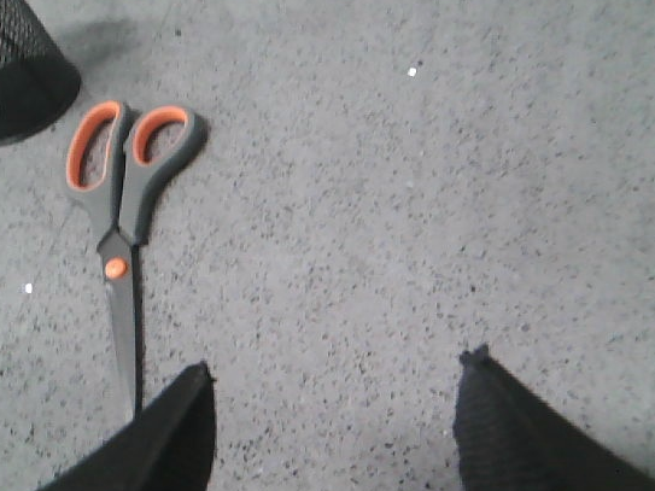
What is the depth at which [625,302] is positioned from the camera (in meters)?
0.24

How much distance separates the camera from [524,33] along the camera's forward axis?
337 mm

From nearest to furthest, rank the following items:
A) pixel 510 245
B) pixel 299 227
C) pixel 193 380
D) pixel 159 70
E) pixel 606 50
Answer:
1. pixel 193 380
2. pixel 510 245
3. pixel 299 227
4. pixel 606 50
5. pixel 159 70

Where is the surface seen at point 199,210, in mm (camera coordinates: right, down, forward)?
(-67, -18, 309)

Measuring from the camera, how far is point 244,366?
255 mm

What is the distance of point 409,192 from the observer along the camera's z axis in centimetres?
28.9

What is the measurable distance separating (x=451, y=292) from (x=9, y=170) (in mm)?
269

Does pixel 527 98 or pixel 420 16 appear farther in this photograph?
pixel 420 16

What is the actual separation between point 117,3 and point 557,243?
35.8 cm

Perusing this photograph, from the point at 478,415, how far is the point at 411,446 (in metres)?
0.13

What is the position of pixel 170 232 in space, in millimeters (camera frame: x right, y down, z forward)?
(-80, -7, 305)

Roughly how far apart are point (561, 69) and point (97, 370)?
277 mm

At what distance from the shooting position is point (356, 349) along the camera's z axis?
0.817 ft

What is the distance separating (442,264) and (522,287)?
0.04 m

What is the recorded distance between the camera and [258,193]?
1.011 feet

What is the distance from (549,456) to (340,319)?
7.19 inches

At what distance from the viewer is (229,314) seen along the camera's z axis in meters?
0.27

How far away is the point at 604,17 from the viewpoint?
331mm

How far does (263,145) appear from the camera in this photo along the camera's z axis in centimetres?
32.7

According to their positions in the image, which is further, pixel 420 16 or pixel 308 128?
pixel 420 16

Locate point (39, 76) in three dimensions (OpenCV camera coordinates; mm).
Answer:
(-175, -103, 365)

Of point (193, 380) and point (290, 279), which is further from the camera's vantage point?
point (290, 279)

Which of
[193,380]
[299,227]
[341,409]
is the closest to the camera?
[193,380]
